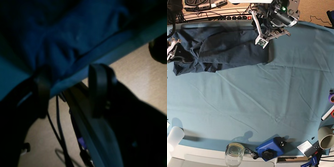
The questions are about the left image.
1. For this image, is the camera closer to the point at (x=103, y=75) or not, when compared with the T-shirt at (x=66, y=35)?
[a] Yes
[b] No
a
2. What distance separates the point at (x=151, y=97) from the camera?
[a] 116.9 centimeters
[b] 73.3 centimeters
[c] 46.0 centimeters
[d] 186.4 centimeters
a
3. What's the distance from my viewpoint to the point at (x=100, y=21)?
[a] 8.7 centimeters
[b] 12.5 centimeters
b
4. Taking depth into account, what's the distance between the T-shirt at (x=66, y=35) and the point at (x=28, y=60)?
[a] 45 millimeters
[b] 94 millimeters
a
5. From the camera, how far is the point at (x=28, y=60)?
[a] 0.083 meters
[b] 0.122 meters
b
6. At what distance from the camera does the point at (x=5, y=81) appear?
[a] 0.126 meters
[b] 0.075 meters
a
